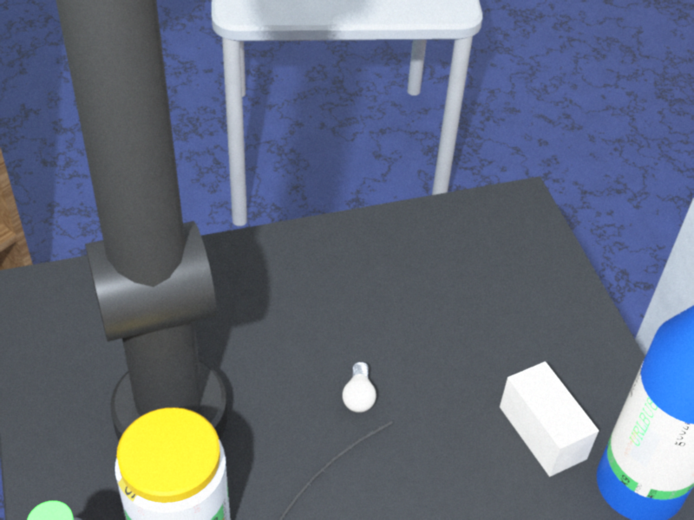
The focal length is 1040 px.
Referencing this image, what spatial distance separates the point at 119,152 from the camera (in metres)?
0.655

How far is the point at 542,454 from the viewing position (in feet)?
2.941

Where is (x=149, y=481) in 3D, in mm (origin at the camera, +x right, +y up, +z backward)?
(-140, -157, -739)

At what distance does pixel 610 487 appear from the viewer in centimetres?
87.2

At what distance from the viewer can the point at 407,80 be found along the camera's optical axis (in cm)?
230.4

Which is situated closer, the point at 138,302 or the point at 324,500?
the point at 138,302

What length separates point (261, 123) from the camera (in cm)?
218.6

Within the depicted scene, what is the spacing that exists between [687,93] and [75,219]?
53.06 inches

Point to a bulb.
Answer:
(359,390)

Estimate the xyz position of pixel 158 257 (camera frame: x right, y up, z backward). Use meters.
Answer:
(-0.131, 0.002, -0.726)

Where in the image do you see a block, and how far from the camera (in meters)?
(548,419), 0.881 meters

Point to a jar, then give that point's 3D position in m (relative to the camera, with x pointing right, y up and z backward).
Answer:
[172, 468], at (-0.125, -0.149, -0.747)

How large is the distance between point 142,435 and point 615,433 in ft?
1.241

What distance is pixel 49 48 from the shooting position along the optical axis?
2323mm

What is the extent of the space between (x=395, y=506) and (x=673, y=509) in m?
0.230

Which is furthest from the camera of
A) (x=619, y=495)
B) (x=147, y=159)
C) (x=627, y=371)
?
(x=627, y=371)

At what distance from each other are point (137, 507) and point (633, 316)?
1315 mm

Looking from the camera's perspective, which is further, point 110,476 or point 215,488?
point 110,476

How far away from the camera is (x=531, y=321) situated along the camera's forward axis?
1.012m

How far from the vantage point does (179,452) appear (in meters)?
0.756
